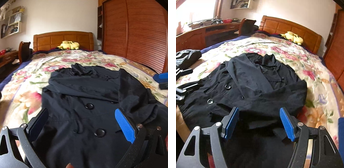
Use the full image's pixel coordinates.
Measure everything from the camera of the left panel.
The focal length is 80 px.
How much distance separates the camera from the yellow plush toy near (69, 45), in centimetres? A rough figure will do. The depth is 145 cm.
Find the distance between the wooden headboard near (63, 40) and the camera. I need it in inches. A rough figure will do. 60 in, roughly.
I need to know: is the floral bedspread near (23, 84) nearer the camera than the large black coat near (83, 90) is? No
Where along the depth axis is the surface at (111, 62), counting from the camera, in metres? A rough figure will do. That's 0.83 m.
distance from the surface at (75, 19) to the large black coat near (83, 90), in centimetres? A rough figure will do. approx 193 cm
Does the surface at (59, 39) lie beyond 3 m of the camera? No
